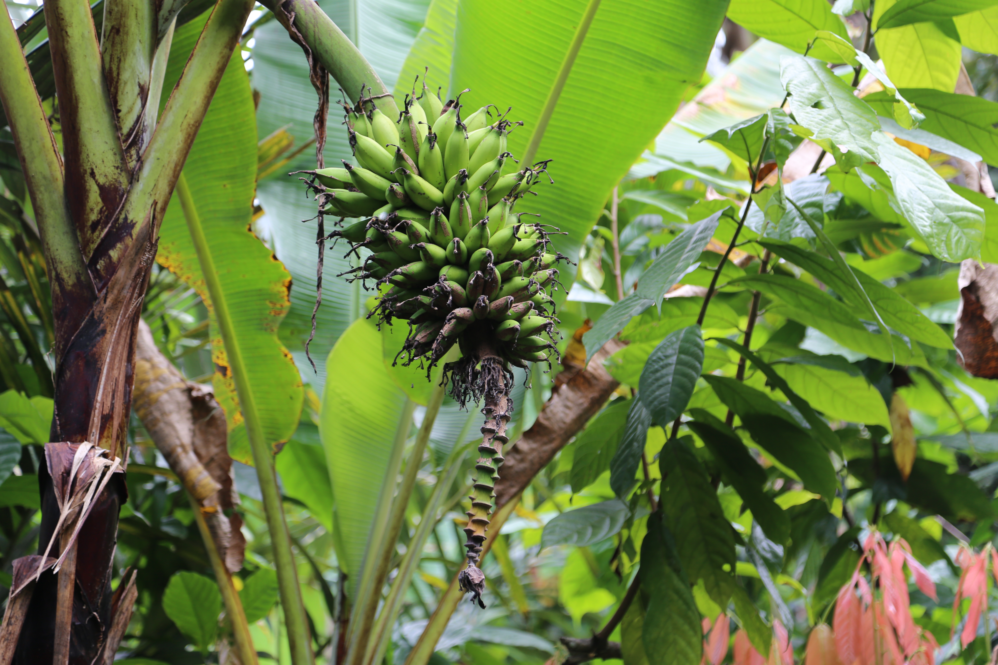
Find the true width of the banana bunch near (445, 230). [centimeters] Probably around 30.9 centimeters.
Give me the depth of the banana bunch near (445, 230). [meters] It's roughly 1.007 meters from the lens.
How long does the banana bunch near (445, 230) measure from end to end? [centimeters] Maybe 43.9 centimeters.
